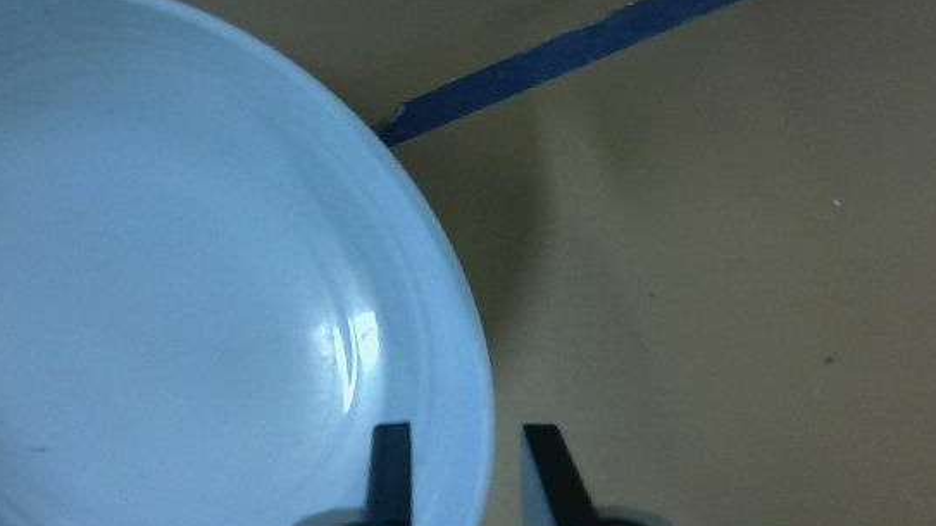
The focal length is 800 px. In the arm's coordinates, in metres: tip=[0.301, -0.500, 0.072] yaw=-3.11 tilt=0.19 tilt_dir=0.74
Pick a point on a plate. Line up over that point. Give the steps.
Plate: at (152, 281)
Where the gripper would land: (478, 391)
Gap right in the image ≈ -0.092 m
Gap up in the image ≈ 0.020 m
Image right, in the arm's axes = (cos(yaw), sin(yaw)) = (cos(-3.11), sin(-3.11)) = (-1.000, -0.032)
Image up, in the arm's axes = (-sin(yaw), cos(yaw)) = (0.032, -1.000)
Move = gap right × image right + gap up × image up = -0.092 × (-1.000, -0.032) + 0.020 × (0.032, -1.000) = (0.093, -0.017) m
New position = tip + move = (0.301, -0.500) + (0.093, -0.017) = (0.394, -0.517) m
Length of the move = √(0.093² + (-0.017)²) = 0.095 m
Lined up before moving (within 0.02 m)? 0.095 ≥ 0.02, so no
